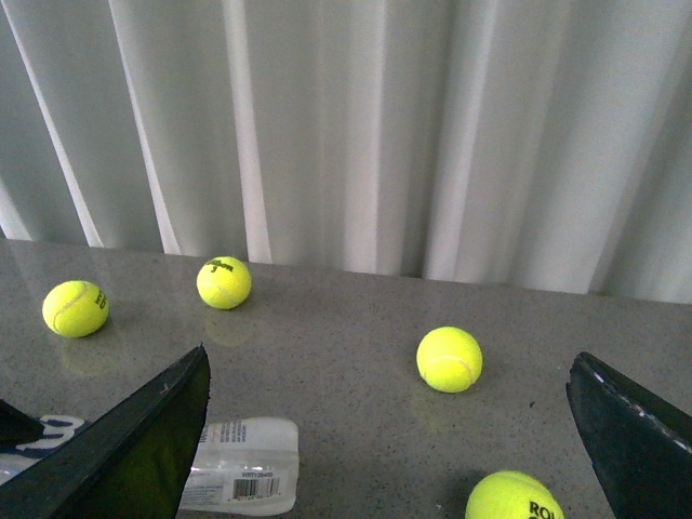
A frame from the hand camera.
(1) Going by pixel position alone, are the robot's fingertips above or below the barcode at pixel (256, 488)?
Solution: above
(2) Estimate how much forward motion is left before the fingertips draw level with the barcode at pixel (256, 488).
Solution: about 10.7 centimetres
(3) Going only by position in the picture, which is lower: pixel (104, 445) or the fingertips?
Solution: pixel (104, 445)
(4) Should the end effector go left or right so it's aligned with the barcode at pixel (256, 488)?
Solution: left
